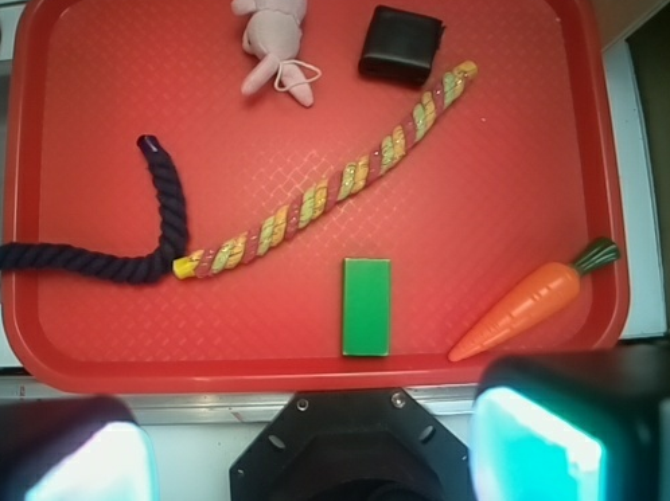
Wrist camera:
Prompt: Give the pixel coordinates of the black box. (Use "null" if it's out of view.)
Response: column 401, row 46

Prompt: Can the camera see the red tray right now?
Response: Yes

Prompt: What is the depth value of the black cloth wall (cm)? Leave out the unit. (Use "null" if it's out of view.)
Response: null

